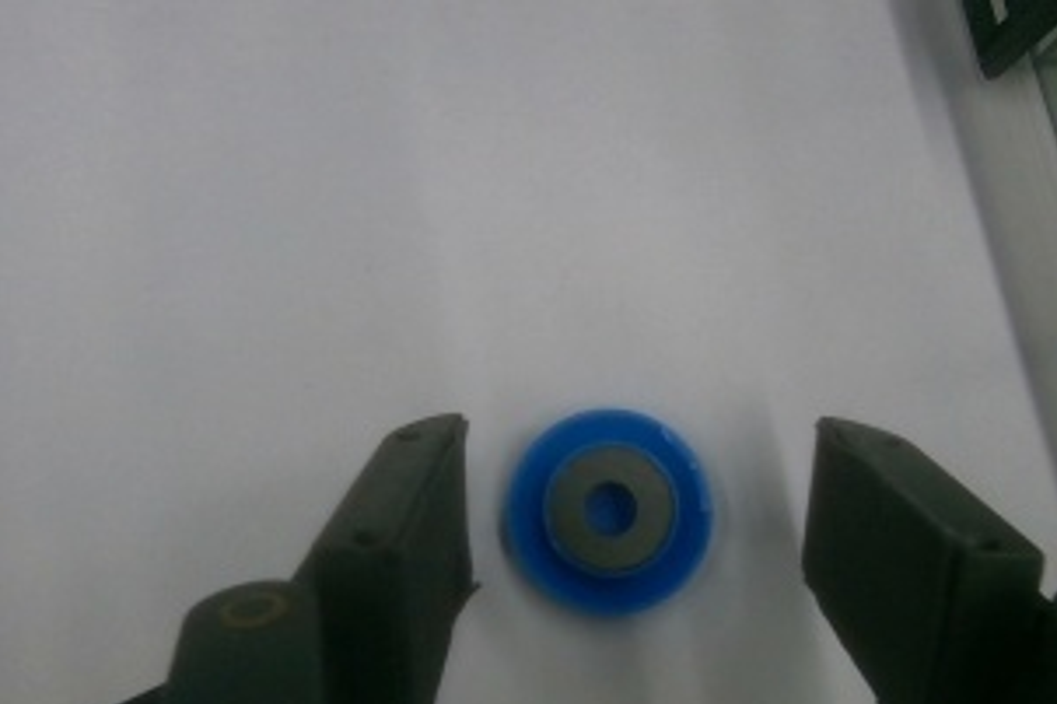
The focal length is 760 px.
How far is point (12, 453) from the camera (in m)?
0.116
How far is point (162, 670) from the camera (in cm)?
11.2
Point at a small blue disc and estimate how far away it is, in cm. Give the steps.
Location: (610, 516)
Opposite edges: (520, 466), (701, 557)
Apparent size = sqrt((701 - 520)^2 + (557 - 466)^2) = 203 px
True size: about 2.9 cm
Depth = focal length * true size / apparent size = 760 * 2.9 / 203 = 10.9 cm
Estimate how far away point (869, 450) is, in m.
0.083
